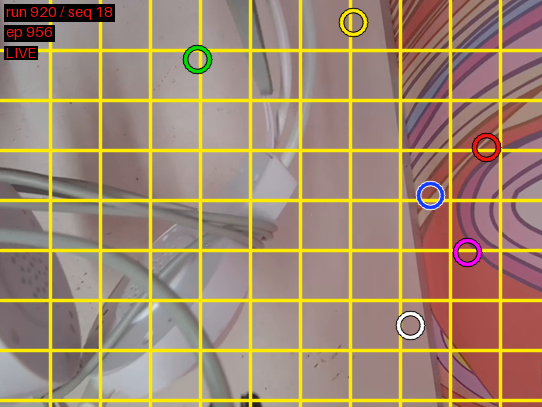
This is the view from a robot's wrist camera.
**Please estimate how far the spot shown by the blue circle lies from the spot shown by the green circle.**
34.4 centimeters

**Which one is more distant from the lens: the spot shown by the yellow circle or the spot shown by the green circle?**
The spot shown by the yellow circle

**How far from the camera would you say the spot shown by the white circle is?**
48.0 centimeters

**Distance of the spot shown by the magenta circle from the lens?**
47.2 centimeters

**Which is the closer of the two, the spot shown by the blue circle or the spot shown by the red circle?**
The spot shown by the red circle

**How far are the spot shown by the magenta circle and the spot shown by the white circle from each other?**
11.2 centimeters

